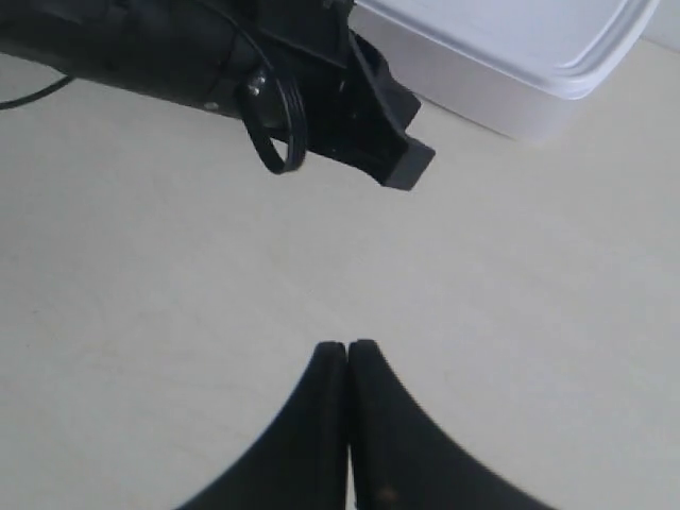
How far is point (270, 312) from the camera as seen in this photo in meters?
0.29

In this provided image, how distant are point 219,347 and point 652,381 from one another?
22.5cm

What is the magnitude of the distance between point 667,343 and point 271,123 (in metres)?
0.24

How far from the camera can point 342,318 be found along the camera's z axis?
11.44 inches

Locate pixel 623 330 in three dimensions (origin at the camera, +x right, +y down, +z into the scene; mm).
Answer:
(151, 51, 280)

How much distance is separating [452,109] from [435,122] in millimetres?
13

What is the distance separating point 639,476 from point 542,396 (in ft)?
0.17

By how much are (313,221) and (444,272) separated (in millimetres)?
83

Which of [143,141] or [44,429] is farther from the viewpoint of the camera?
[143,141]

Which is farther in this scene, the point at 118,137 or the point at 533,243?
the point at 118,137

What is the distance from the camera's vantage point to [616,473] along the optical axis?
25.0cm

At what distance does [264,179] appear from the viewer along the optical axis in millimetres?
334

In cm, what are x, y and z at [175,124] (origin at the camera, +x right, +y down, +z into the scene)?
(-11.0, -7.4, 35.6)

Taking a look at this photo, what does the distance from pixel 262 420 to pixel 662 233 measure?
0.25 meters

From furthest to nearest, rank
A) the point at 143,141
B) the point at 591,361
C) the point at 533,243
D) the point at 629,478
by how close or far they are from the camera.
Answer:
the point at 143,141, the point at 533,243, the point at 591,361, the point at 629,478

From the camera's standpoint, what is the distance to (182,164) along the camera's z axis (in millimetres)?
342

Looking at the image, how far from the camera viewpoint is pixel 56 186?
1.112 ft

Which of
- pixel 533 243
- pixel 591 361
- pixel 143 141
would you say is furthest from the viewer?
pixel 143 141

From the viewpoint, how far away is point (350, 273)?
0.991 feet

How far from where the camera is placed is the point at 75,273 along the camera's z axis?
1.021 feet

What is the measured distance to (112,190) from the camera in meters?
0.34

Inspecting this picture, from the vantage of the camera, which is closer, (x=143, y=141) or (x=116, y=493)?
(x=116, y=493)

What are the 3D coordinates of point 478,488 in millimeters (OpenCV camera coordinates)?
(17, 31, 64)
